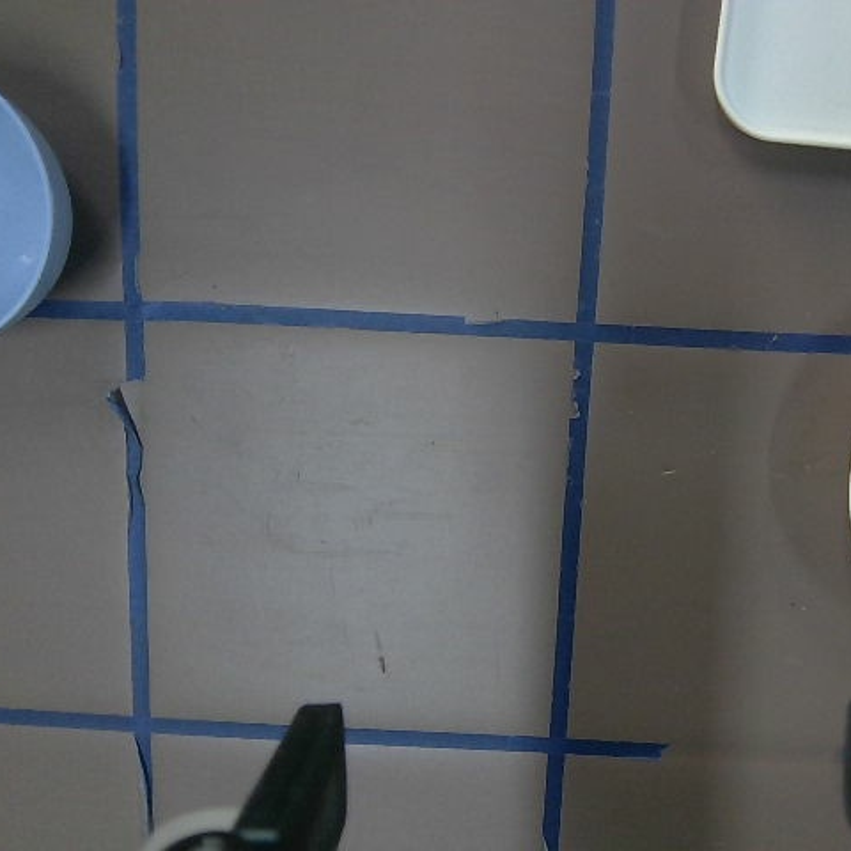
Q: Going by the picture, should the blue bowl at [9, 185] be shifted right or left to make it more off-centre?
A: left
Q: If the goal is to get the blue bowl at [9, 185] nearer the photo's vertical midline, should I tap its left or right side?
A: left
